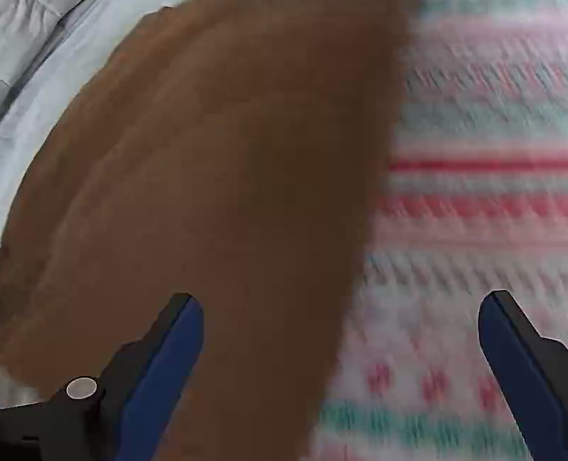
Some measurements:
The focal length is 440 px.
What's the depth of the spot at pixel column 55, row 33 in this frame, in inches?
I'd estimate 20.8 in.
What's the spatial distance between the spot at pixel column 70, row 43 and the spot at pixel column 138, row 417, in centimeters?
Roughly 63.0 cm in a straight line.
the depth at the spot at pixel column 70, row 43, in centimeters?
The depth is 54.9 cm.
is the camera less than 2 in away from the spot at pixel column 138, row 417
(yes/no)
No.
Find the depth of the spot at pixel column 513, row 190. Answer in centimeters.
Roughly 19.8 cm from the viewpoint.
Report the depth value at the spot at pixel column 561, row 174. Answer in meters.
Its depth is about 0.186 m.
